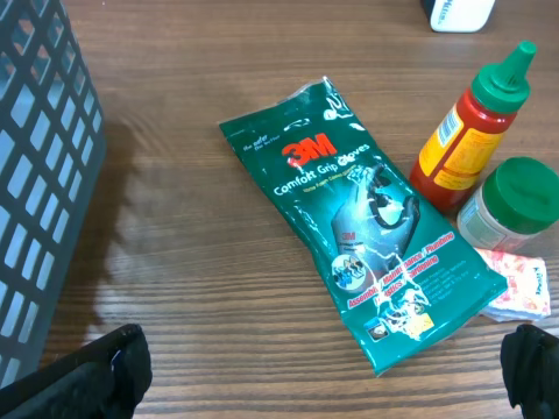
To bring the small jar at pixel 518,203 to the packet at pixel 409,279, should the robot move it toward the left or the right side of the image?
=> left
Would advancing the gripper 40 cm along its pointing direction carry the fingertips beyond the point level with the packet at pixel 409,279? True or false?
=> true
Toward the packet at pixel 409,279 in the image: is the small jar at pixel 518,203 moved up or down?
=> down
